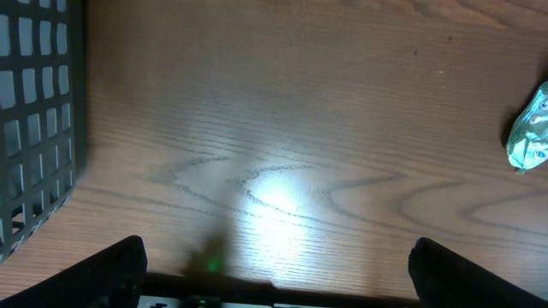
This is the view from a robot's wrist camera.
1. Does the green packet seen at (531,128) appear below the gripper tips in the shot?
No.
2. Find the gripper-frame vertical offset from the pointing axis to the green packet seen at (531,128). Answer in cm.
You'd move 3.8 cm down.
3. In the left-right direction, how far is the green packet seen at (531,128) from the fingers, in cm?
28.7 cm right, approximately.
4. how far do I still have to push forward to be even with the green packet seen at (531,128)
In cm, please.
Approximately 22.1 cm.
